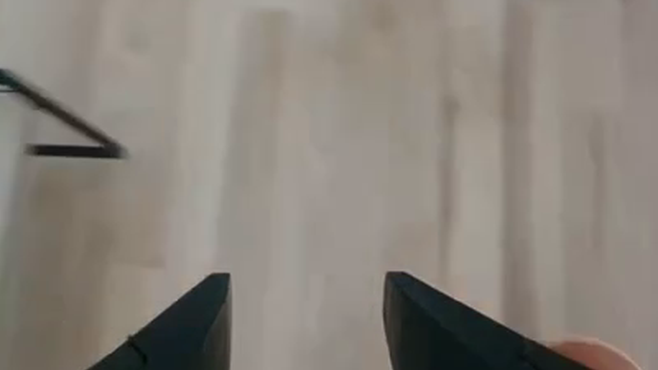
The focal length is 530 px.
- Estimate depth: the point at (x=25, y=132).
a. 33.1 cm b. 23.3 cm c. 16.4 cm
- a.
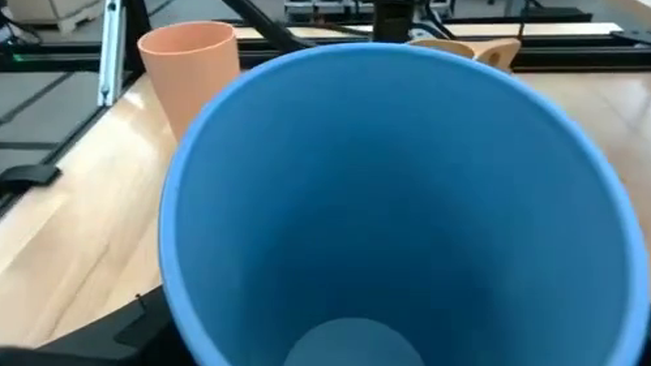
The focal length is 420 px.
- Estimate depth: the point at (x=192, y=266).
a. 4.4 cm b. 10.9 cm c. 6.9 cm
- c.
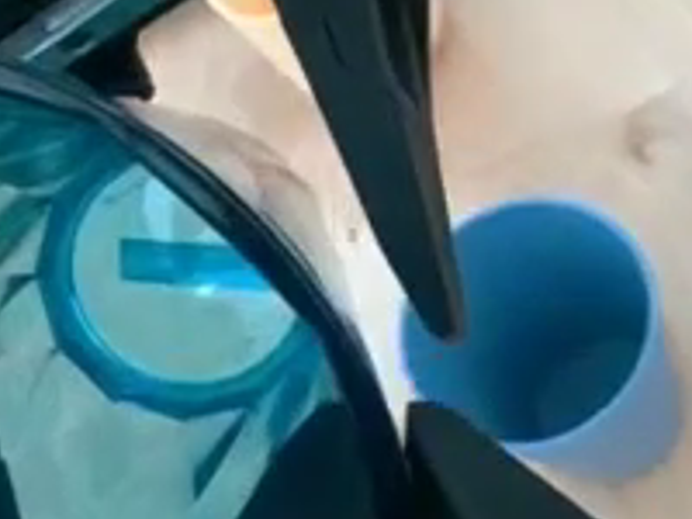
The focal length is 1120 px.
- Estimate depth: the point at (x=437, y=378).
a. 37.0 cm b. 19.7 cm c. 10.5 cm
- a.
